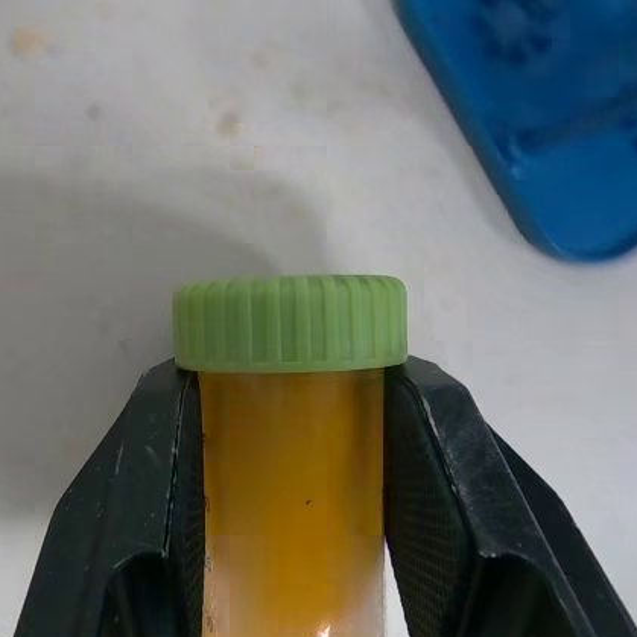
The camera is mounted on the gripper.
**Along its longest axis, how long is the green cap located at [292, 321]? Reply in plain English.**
I'd guess 0.034 m.

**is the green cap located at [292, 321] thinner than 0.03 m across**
Yes

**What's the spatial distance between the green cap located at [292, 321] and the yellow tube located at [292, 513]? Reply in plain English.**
I get 0.027 m.

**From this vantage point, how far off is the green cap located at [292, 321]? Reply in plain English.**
0.079 m.

